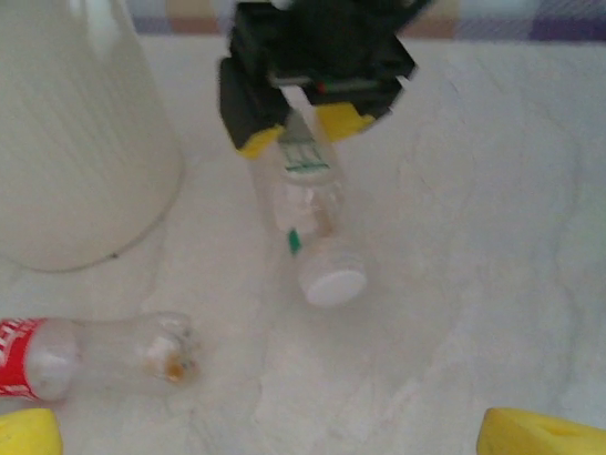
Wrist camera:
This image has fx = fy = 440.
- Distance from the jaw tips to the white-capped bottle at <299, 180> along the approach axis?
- About 21.2 centimeters.
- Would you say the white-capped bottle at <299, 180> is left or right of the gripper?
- Right.
